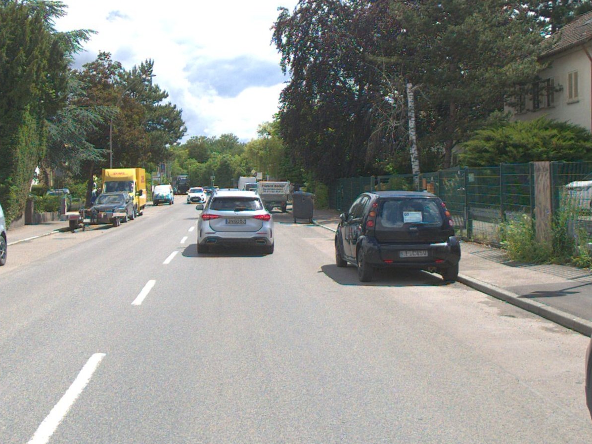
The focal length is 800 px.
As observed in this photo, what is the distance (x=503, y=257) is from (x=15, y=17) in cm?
2328

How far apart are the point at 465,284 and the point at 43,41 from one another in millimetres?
23739

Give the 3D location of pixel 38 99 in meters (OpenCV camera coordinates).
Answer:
(-10.16, -4.59, 30.79)

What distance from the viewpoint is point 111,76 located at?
2615 inches

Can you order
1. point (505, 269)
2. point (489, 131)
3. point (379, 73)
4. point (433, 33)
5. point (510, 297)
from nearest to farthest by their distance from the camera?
point (510, 297)
point (505, 269)
point (489, 131)
point (433, 33)
point (379, 73)

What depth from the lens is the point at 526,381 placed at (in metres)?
6.66

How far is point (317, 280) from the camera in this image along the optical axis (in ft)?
44.1

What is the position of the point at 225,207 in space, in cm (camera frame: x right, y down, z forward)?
(-156, -30, 1771)

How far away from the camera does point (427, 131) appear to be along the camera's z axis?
40.8 meters

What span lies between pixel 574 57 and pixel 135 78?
45.0m

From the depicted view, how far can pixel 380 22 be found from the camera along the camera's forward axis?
41145mm

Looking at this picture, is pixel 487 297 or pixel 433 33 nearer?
pixel 487 297

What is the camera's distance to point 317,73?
4082 centimetres

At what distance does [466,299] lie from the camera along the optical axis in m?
11.3

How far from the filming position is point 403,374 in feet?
22.2

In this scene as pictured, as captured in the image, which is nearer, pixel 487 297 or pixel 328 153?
pixel 487 297

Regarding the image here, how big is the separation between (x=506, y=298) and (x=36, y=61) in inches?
960

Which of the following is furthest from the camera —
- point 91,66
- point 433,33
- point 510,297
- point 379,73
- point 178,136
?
point 178,136

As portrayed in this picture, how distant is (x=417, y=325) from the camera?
915cm

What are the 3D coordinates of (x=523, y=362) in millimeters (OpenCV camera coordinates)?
(2012, 1183, 7261)

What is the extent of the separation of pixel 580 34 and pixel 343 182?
13.0m

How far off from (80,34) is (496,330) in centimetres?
3379

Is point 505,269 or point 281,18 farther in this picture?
point 281,18
